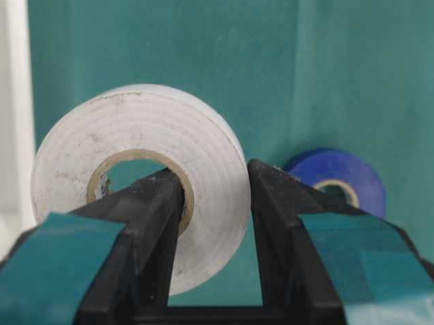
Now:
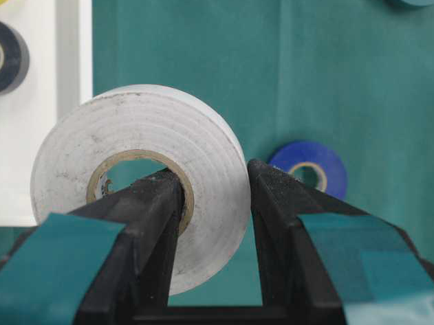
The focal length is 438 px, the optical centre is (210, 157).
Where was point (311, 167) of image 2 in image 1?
[339, 185]
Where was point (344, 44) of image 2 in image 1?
[382, 21]
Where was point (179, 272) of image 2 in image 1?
moved
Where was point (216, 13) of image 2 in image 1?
out of view
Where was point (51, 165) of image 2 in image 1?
moved
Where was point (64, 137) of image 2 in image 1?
moved
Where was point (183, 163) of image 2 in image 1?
moved
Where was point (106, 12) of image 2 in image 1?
out of view
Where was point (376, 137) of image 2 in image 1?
[421, 143]
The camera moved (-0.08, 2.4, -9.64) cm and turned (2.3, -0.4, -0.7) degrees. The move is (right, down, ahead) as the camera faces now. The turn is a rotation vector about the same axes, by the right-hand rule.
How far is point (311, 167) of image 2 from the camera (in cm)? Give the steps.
Same point in image 1: (339, 185)
Lens distortion: small
With the camera's turn undone = (339, 185) rotated by (-2.3, 0.4, 0.7) degrees = (342, 204)
Parallax in y = 204 - 167 = 37 px
Pixels from centre = 204 - 157 = 47 px
Depth = (focal length * move down - pixels from centre * move ahead) / parallax = (438 * 2.4 - 47 * (-9.64)) / 37 = (1051.2 - (-453.08)) / 37 = 1504.28 / 37 = 40.7 cm
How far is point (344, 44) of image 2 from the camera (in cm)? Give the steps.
Same point in image 1: (382, 21)
Lens distortion: small
With the camera's turn undone = (382, 21) rotated by (-2.3, 0.4, 0.7) degrees = (385, 42)
Parallax in x = 385 - 344 = 41 px
Pixels from centre = 385 - 210 = 175 px
Depth = (focal length * move right - pixels from centre * move ahead) / parallax = (438 * (-0.08) - 175 * (-9.64)) / 41 = (-35.04 - (-1687)) / 41 = 1651.96 / 41 = 40.3 cm
